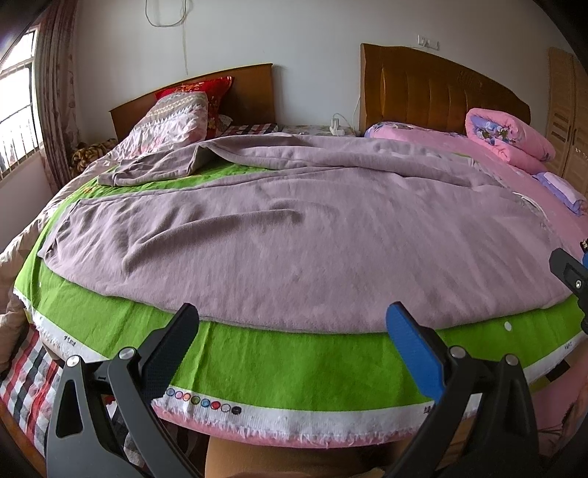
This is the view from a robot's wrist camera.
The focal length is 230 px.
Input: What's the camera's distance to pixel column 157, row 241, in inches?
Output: About 7.4 inches
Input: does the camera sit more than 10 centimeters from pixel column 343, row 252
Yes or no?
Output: Yes
